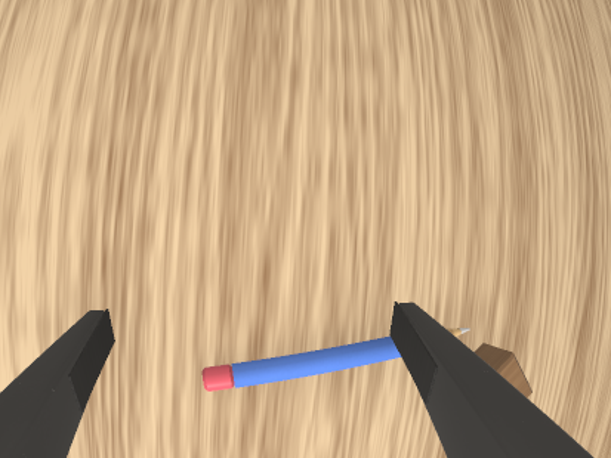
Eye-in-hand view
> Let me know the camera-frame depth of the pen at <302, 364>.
13.0 cm
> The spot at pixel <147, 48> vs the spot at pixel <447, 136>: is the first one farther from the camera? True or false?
false
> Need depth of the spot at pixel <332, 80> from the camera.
14.6 cm
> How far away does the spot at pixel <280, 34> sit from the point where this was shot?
14.3 cm
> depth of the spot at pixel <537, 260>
16.3 cm
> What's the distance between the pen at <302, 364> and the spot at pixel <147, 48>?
12.4 cm
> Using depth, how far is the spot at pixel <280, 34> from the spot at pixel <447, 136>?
7.5 cm
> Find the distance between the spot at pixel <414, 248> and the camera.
14.9 cm
